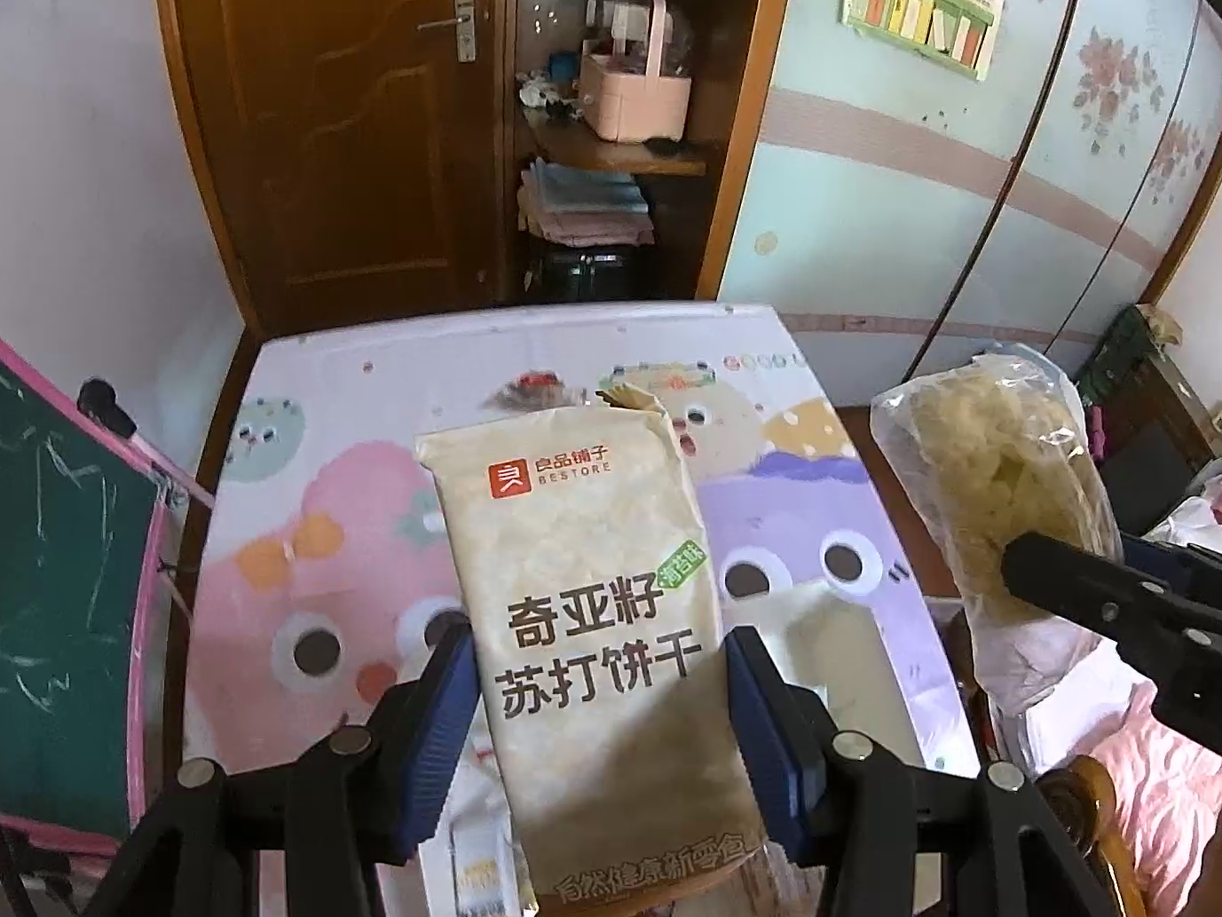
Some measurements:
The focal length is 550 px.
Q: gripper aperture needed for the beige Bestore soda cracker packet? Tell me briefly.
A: 52 mm wide.
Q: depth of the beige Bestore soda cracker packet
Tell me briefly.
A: Around 117 mm.
